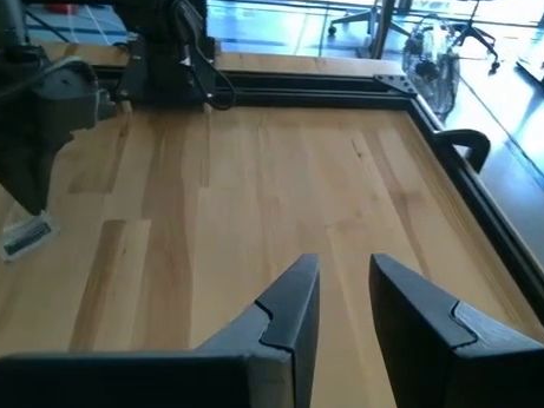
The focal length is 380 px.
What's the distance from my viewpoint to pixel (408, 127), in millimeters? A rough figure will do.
561

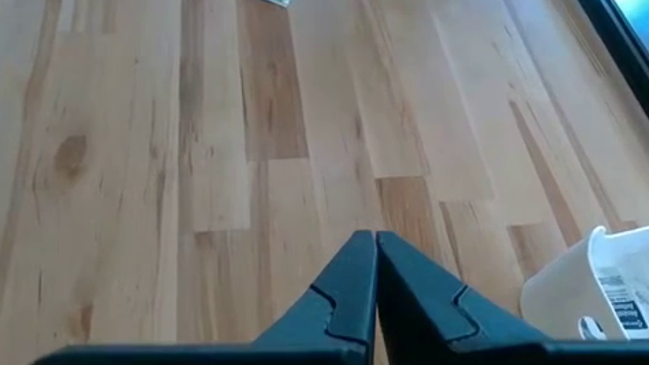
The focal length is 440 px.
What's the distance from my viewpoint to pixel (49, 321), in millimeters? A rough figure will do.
240

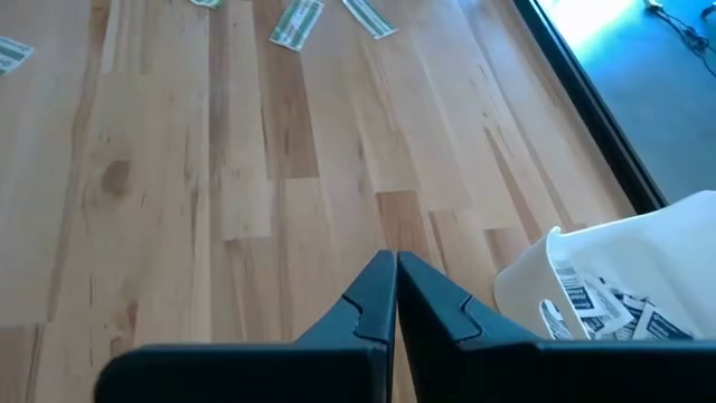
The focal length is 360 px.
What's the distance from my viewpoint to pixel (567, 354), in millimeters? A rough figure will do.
35

